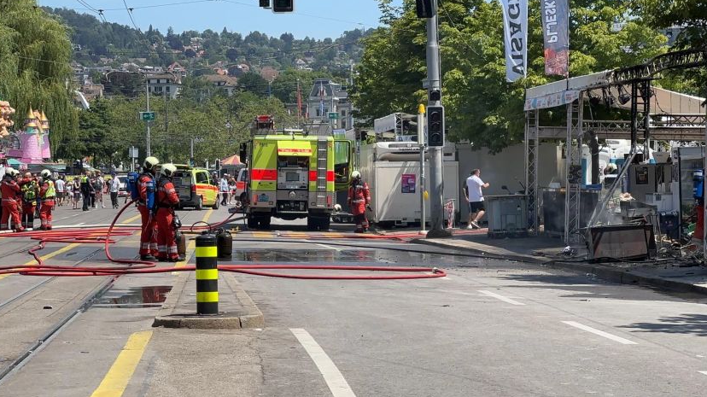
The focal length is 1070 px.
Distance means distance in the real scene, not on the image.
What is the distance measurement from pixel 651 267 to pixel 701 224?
188 centimetres

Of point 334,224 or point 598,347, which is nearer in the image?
point 598,347

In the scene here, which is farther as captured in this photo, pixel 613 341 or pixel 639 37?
pixel 639 37

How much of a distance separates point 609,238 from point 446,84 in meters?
21.0

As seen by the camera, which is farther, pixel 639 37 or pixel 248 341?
pixel 639 37

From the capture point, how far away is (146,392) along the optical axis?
723 cm

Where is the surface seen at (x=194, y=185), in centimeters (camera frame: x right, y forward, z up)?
(-755, 5061, 61)

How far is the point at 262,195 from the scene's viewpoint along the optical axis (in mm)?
31423

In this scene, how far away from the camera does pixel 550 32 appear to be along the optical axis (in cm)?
2200

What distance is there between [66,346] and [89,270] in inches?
271

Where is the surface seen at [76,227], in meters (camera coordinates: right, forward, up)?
(-8.36, 32.21, -0.88)

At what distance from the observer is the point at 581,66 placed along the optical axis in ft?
99.4

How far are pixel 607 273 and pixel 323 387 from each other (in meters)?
11.0

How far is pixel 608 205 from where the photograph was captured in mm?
20748

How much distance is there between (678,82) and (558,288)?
15.4 m

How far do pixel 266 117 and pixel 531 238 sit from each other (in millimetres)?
11403

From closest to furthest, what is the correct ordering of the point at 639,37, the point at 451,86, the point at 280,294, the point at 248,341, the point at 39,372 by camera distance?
the point at 39,372, the point at 248,341, the point at 280,294, the point at 639,37, the point at 451,86

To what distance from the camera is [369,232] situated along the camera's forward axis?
31.2m

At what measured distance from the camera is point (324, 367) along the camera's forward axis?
826cm

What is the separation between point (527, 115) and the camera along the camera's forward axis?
24637 mm

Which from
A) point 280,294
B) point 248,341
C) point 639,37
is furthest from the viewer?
point 639,37

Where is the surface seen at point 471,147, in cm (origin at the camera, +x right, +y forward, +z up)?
(382, 3451, 165)

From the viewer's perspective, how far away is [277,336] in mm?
9903
